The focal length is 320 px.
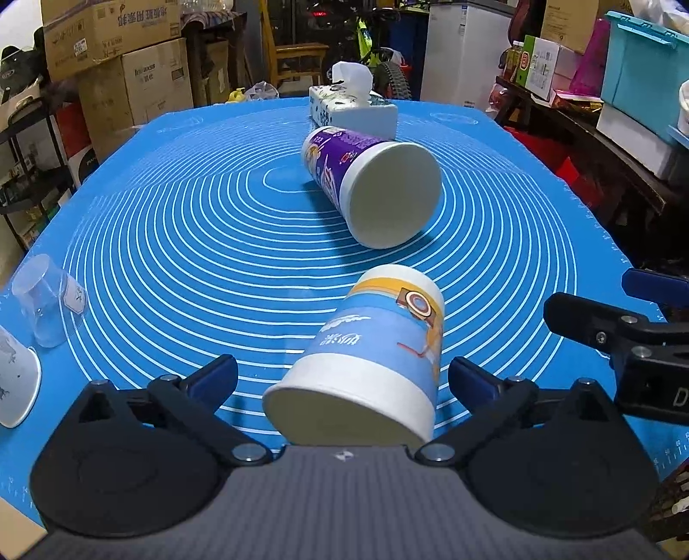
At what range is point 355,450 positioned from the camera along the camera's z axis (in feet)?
0.199

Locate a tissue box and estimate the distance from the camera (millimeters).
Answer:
(353, 110), 350 millimeters

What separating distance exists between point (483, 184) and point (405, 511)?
0.348 meters

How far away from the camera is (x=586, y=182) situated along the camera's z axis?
2.087ft

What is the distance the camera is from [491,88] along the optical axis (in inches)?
46.04

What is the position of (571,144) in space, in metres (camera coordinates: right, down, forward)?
(0.746, -0.453, 0.799)

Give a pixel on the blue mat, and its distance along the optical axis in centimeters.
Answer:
(194, 241), 24.3 centimeters

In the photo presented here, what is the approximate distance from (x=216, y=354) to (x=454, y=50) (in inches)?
63.83

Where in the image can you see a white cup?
[15,388]

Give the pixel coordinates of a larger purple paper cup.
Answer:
(370, 185)

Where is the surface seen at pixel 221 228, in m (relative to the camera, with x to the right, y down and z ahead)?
(-0.104, -0.045, 0.256)

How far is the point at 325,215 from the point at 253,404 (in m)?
0.169

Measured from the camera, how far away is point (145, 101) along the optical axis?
0.769 m

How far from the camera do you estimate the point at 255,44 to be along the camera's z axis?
1.612m

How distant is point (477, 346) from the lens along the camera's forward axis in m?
0.182

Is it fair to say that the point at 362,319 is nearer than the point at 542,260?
Yes

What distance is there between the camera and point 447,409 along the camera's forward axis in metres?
0.154

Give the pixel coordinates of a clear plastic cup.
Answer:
(45, 306)

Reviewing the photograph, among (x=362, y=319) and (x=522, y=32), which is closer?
(x=362, y=319)

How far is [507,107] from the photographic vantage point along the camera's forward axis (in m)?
1.012

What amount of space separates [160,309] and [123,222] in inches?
5.61

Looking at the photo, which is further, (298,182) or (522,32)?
(522,32)
